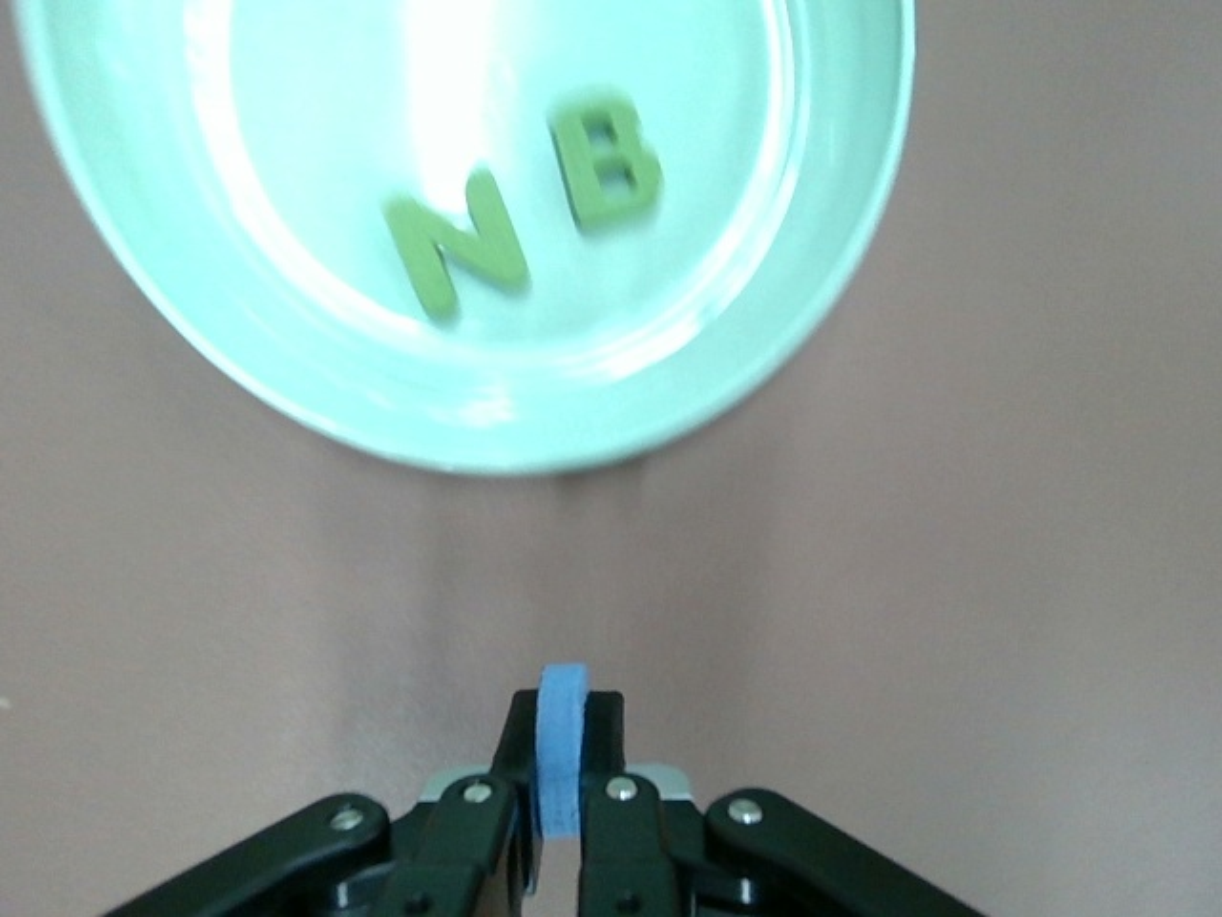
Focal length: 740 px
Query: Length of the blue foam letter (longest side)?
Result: 34 mm
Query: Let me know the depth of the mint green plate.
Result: 184 mm
